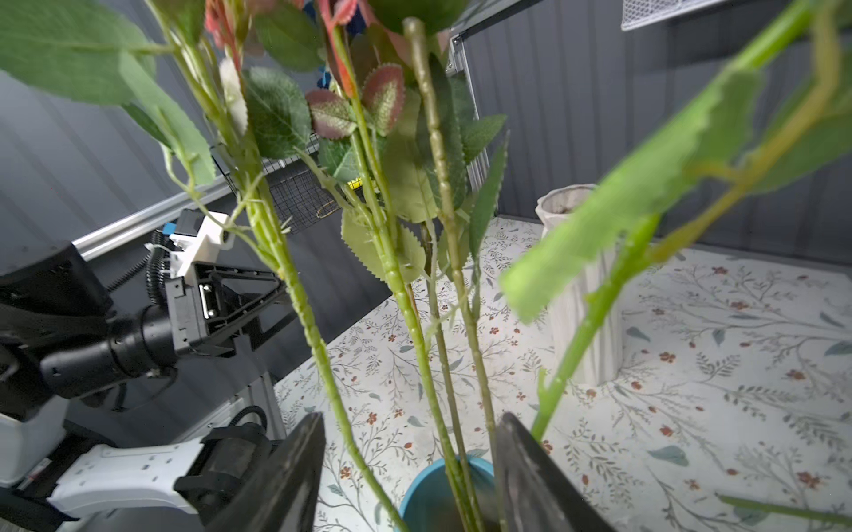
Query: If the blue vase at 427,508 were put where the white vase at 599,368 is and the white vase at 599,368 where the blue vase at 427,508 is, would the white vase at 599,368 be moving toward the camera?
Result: Yes.
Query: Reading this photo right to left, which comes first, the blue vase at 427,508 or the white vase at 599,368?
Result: The white vase.
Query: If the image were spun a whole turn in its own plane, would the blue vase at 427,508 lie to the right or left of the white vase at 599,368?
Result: Left.
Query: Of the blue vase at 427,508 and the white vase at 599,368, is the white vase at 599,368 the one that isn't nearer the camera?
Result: Yes.
